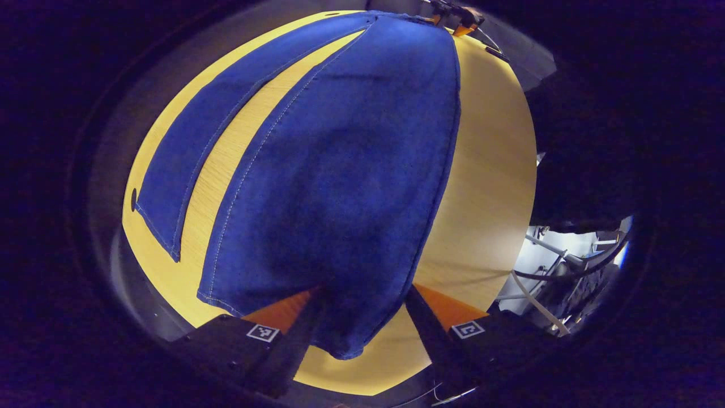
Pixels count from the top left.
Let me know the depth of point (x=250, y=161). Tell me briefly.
0.149 m or so.
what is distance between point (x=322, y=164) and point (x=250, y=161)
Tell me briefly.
About 0.079 m.
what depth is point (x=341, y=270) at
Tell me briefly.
Maybe 0.130 m.
